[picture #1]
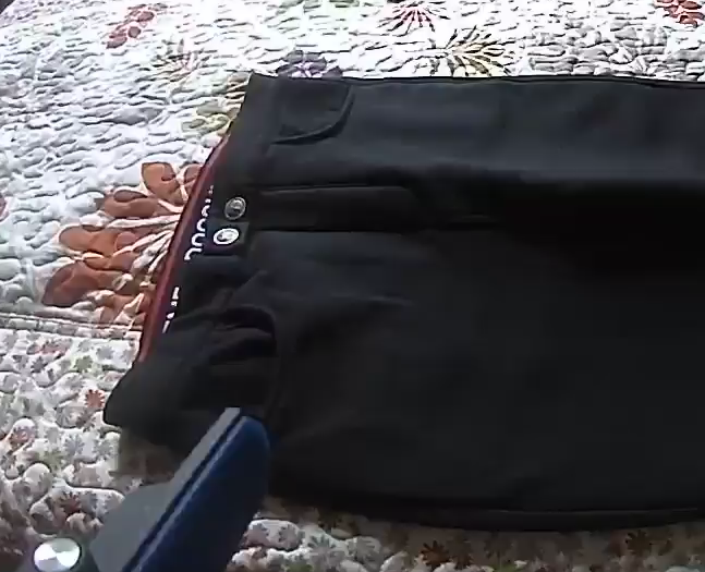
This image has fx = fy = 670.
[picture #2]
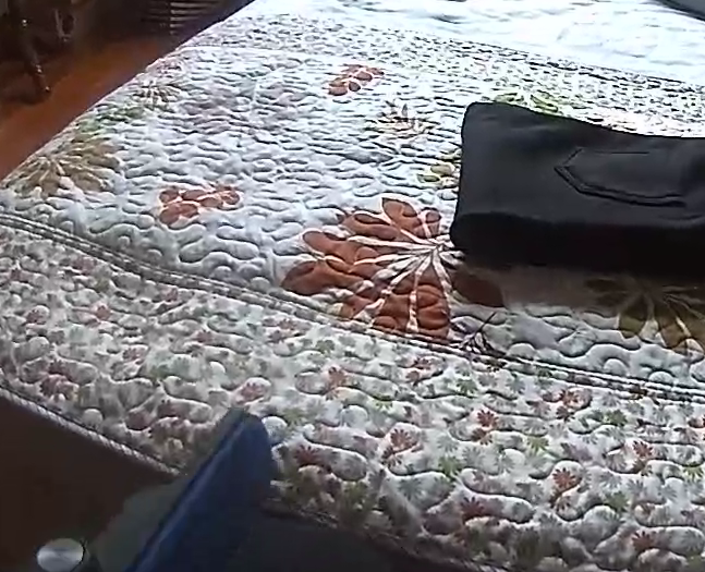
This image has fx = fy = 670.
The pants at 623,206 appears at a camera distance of 51.1 cm.
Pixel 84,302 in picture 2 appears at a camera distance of 50.2 cm.
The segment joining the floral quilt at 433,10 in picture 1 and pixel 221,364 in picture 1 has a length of 44.7 cm.
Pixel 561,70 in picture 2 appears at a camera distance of 89.9 cm.
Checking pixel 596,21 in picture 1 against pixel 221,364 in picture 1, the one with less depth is pixel 221,364 in picture 1.
